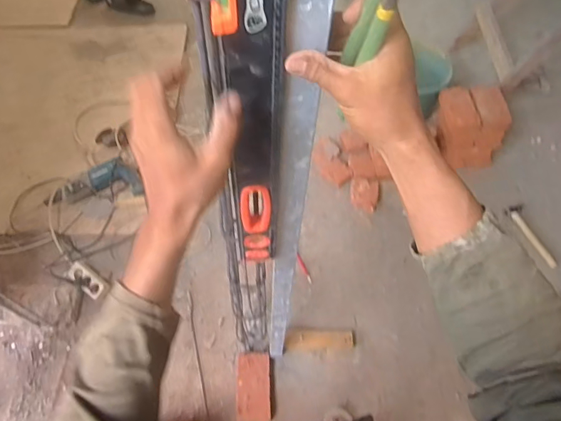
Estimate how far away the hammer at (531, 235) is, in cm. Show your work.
Opposite edges: (510, 206), (557, 266)
Actual size across the view ~ 29.2 cm
Apparent size = sqrt((557 - 510)**2 + (266 - 206)**2) = 76 px
Focal length ~ 430 px
Distance = focal length * actual size / apparent size = 430 * 29.2 / 76 = 165.2 cm
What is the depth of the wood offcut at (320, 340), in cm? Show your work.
Opposite edges: (285, 340), (355, 340)
Actual size across the view ~ 23.2 cm
Apparent size = 355 - 285 = 70 px
Distance = focal length * actual size / apparent size = 430 * 23.2 / 70 = 142.5 cm
